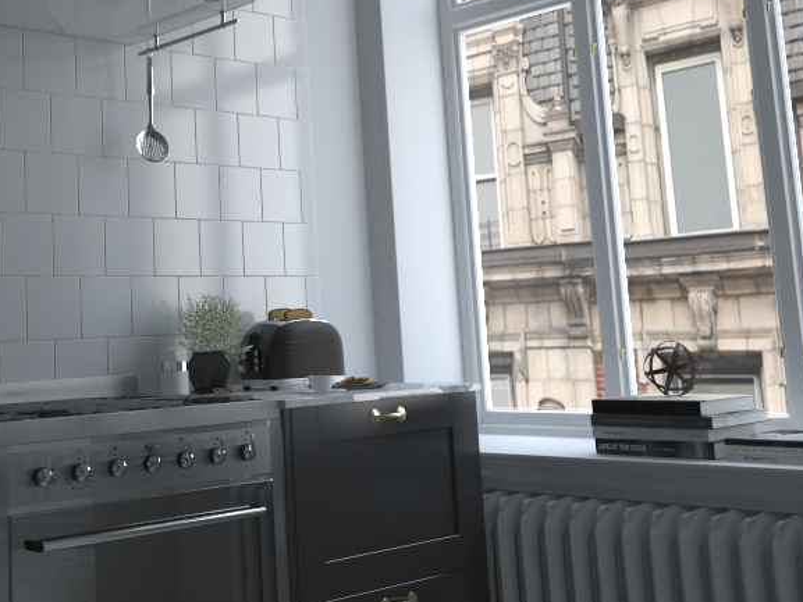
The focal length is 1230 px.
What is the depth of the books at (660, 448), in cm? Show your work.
Edge pixels: (595, 448), (724, 449)
Real size ≈ 34.1 cm
Size in pixels = √((724 - 595)² + (449 - 448)²) = 129 px
Distance from the camera = focal length × real size / size in pixels = 1230 × 34.1 / 129 = 325.1 cm
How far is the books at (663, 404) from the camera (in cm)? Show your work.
Edge pixels: (592, 407), (756, 404)
Real size ≈ 43.8 cm
Size in pixels = √((756 - 592)² + (407 - 404)²) = 164 px
Distance from the camera = focal length × real size / size in pixels = 1230 × 43.8 / 164 = 328.5 cm
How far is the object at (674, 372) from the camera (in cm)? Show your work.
Edge pixels: (643, 368), (699, 368)
Real size ≈ 15.2 cm
Size in pixels = 699 - 643 = 56 px
Distance from the camera = focal length × real size / size in pixels = 1230 × 15.2 / 56 = 333.9 cm
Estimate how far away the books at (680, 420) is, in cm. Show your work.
Edge pixels: (592, 422), (768, 418)
Real size ≈ 46.7 cm
Size in pixels = √((768 - 592)² + (422 - 418)²) = 176 px
Distance from the camera = focal length × real size / size in pixels = 1230 × 46.7 / 176 = 326.4 cm
